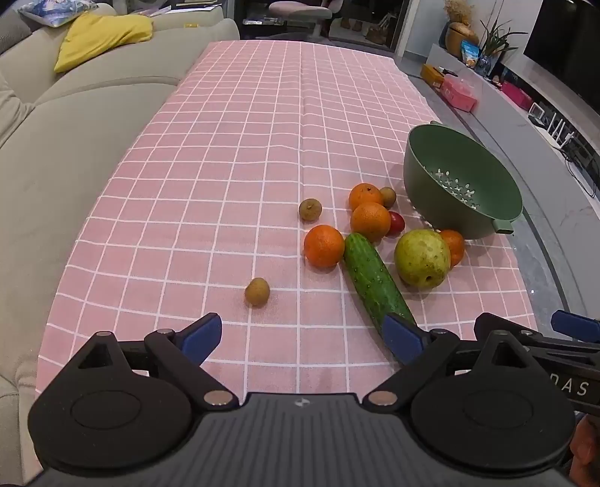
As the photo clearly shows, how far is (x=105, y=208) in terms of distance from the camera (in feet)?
1.018

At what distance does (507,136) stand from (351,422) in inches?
80.43

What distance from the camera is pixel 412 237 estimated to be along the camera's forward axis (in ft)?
0.902

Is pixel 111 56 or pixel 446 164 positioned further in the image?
pixel 111 56

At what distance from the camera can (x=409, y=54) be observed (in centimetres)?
228.5

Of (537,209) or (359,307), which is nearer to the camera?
(359,307)

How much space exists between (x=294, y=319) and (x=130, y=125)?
476 millimetres

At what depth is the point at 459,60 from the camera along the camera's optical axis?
5.685 ft

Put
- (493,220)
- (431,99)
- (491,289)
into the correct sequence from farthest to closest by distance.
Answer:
(431,99) → (491,289) → (493,220)

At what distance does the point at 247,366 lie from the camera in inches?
9.24

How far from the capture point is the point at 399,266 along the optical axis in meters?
0.278

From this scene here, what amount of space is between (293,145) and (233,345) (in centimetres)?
30.6

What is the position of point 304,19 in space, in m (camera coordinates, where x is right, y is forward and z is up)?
(0.021, 1.589, 1.749)

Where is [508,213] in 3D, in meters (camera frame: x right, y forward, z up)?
(0.298, 0.322, 0.053)

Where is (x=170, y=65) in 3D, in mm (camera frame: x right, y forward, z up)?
(-382, 619, 538)

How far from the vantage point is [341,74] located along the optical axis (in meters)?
0.637

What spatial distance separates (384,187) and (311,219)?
117 mm

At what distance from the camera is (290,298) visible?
27.7 centimetres

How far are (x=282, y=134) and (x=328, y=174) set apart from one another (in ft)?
0.376

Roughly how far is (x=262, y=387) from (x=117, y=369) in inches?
7.34

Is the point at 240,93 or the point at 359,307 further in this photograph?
the point at 240,93

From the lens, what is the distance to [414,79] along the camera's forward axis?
1.884 m

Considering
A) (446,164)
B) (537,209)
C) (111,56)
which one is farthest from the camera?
(537,209)
